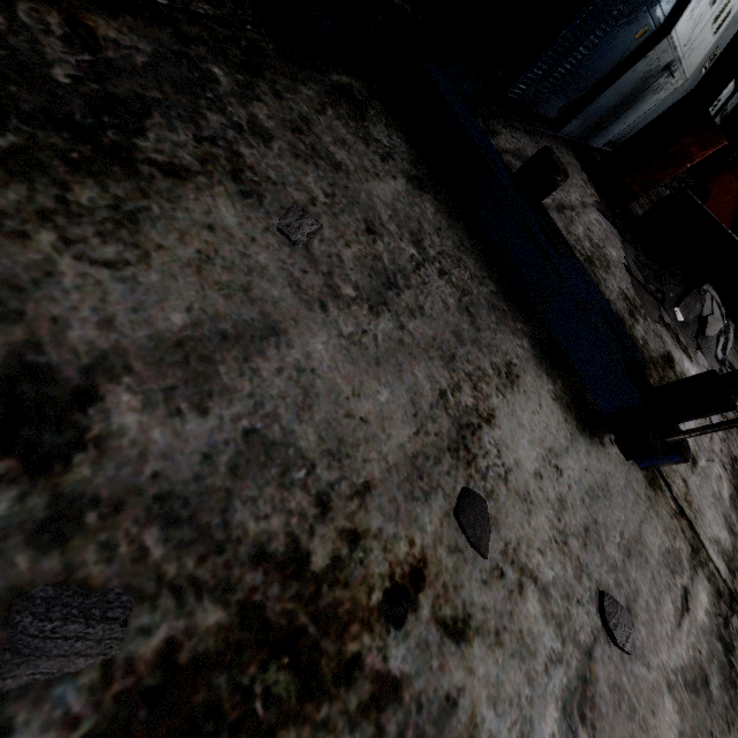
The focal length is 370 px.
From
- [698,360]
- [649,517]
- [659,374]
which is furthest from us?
[698,360]

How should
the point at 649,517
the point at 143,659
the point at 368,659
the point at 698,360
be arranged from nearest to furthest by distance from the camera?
the point at 143,659, the point at 368,659, the point at 649,517, the point at 698,360

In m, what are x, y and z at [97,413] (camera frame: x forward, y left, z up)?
(0.71, 0.52, -0.08)

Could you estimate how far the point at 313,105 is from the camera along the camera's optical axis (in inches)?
59.4

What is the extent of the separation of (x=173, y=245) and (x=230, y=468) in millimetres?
573

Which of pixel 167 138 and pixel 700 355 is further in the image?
pixel 700 355

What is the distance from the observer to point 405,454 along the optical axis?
111 centimetres

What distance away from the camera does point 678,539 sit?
2012mm

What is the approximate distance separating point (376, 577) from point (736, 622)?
248 centimetres

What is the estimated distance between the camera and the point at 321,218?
4.21 ft

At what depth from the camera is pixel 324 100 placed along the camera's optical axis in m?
1.57

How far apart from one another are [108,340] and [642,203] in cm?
742

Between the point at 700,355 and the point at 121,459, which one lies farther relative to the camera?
the point at 700,355

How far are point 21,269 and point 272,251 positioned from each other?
0.57 metres

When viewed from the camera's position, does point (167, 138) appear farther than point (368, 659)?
Yes

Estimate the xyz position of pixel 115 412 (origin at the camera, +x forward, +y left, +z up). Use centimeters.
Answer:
(72, 50, -8)

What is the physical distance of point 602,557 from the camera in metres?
1.52

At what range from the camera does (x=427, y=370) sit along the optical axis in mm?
1312

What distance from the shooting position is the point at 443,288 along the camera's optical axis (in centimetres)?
157

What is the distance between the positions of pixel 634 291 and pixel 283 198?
3551 millimetres

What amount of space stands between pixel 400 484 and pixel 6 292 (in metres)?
0.98

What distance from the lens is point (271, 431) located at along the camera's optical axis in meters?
0.89

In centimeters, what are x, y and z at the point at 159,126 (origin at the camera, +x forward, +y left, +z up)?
(103, 59, 68)
